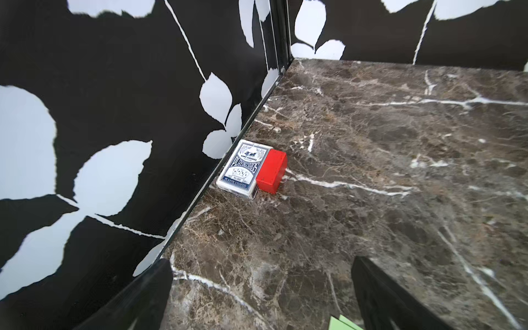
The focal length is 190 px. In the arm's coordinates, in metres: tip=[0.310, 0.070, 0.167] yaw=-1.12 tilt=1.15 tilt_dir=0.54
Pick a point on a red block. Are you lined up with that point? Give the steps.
Red block: pixel (271, 171)
Spot straight below the gripper: (285, 294)
Gap right in the picture ≈ -0.005 m
Gap up in the picture ≈ 0.141 m
Picture right, in the arm's axes = (cos(yaw), sin(yaw)) = (cos(-1.12), sin(-1.12)) = (0.436, -0.900)
Picture up, in the arm's axes = (-sin(yaw), cos(yaw)) = (0.900, 0.436)
Move = gap right * picture right + gap up * picture up = -0.005 * (0.436, -0.900) + 0.141 * (0.900, 0.436) = (0.125, 0.066) m
Goal = tip + move = (0.310, 0.070) + (0.125, 0.066) = (0.435, 0.136) m
Length of the move = sqrt(0.125^2 + 0.066^2) = 0.141 m
Lined up (within 0.02 m)? 0.141 >= 0.02, so no
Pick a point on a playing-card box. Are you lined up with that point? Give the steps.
Playing-card box: pixel (242, 168)
Spot straight below the gripper: (285, 294)
Gap right in the picture ≈ -0.053 m
Gap up in the picture ≈ 0.159 m
Picture right, in the arm's axes = (cos(yaw), sin(yaw)) = (cos(-1.12), sin(-1.12)) = (0.436, -0.900)
Picture up, in the arm's axes = (-sin(yaw), cos(yaw)) = (0.900, 0.436)
Move = gap right * picture right + gap up * picture up = -0.053 * (0.436, -0.900) + 0.159 * (0.900, 0.436) = (0.120, 0.117) m
Goal = tip + move = (0.310, 0.070) + (0.120, 0.117) = (0.430, 0.187) m
Length of the move = sqrt(0.120^2 + 0.117^2) = 0.168 m
Lined up (within 0.02 m)? 0.168 >= 0.02, so no
